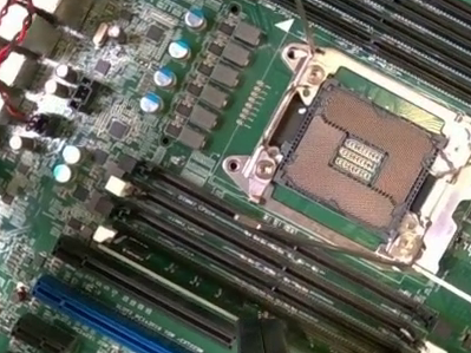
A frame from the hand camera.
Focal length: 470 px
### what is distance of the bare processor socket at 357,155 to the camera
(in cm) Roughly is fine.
21

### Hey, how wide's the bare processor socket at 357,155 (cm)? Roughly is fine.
6

